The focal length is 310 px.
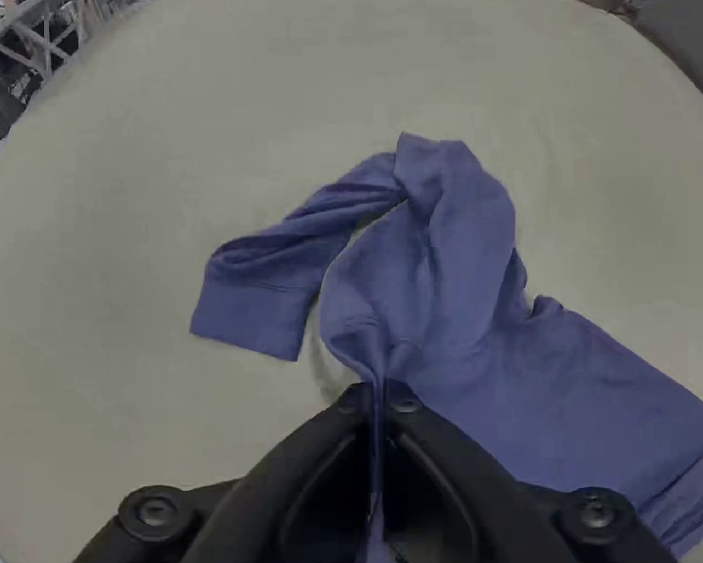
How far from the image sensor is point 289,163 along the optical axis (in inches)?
11.25

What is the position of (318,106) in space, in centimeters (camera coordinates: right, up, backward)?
(-4.0, 19.8, -31.7)

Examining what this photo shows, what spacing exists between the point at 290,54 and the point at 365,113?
0.188m

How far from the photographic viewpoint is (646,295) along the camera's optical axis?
0.766ft

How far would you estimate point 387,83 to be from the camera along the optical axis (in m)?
0.334

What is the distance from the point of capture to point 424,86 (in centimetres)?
33.1

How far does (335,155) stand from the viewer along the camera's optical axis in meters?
0.288

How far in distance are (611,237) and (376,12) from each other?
0.543 m

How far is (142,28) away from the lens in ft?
1.607

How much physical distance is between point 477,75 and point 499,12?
1.170 feet

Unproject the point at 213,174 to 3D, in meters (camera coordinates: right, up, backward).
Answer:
(-0.142, 0.105, -0.286)

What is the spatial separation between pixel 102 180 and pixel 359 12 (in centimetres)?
51.2

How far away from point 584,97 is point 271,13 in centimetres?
59.2

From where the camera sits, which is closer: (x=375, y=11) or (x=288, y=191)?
(x=288, y=191)

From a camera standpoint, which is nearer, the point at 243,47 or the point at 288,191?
the point at 288,191

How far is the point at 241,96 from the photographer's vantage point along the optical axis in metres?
0.332

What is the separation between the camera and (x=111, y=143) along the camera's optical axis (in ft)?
1.034

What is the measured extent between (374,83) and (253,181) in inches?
7.91

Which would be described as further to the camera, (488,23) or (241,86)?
(488,23)

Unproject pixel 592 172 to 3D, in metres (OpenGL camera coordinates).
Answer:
(0.287, 0.123, -0.281)

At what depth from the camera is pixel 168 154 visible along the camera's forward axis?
0.300 metres
